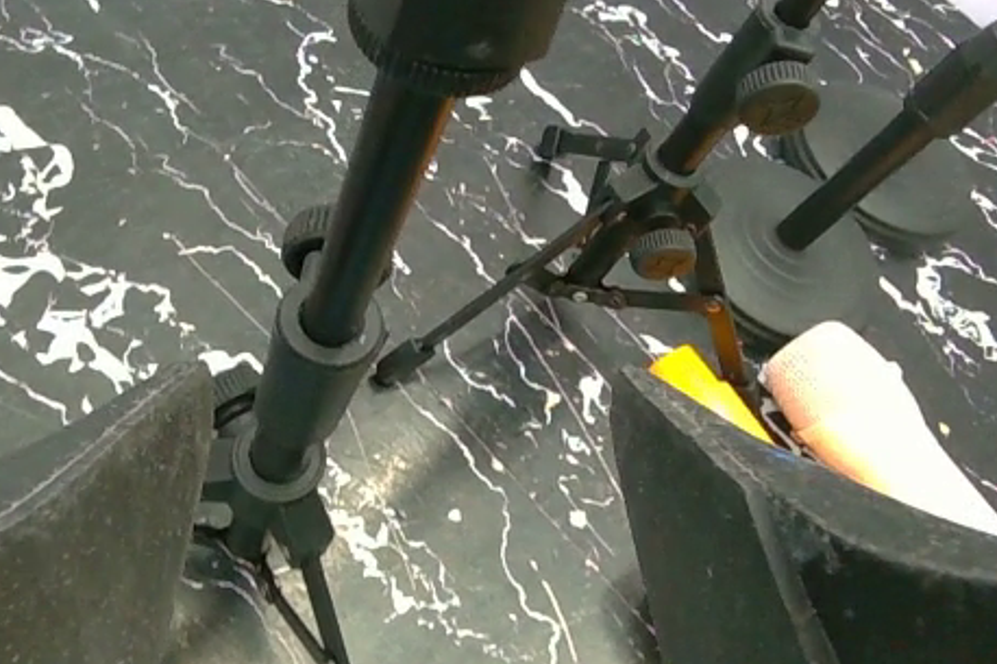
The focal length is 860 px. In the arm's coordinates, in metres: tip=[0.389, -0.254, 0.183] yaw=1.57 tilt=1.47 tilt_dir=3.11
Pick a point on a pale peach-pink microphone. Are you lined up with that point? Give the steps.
Pale peach-pink microphone: at (841, 395)
Where the gripper would land if lowered vertically: (330, 525)
Error right in the picture ~ 0.206 m
Error up in the picture ~ 0.081 m
Picture right, in the arm's axes = (cos(yaw), sin(yaw)) = (cos(1.57), sin(1.57)) = (0.001, 1.000)
Picture up, in the arm's axes = (-sin(yaw), cos(yaw)) = (-1.000, 0.001)
Move = error right * picture right + error up * picture up = 0.206 * (0.001, 1.000) + 0.081 * (-1.000, 0.001) = (-0.081, 0.206) m
New position = tip + move = (0.389, -0.254) + (-0.081, 0.206) = (0.308, -0.048) m
Distance to move = sqrt((-0.081)**2 + 0.206**2) = 0.221 m
Lined up (within 0.02 m)? 0.221 >= 0.02, so no
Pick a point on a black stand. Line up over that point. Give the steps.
Black stand: at (884, 160)
Where the gripper would land if lowered vertically: (330, 525)
Error right in the picture ~ 0.216 m
Error up in the picture ~ 0.164 m
Picture right, in the arm's axes = (cos(yaw), sin(yaw)) = (cos(1.57), sin(1.57)) = (0.001, 1.000)
Picture up, in the arm's axes = (-sin(yaw), cos(yaw)) = (-1.000, 0.001)
Move = error right * picture right + error up * picture up = 0.216 * (0.001, 1.000) + 0.164 * (-1.000, 0.001) = (-0.164, 0.216) m
New position = tip + move = (0.389, -0.254) + (-0.164, 0.216) = (0.225, -0.038) m
Distance to move = sqrt((-0.164)**2 + 0.216**2) = 0.271 m
Lined up before the move (within 0.02 m)? 0.271 >= 0.02, so no
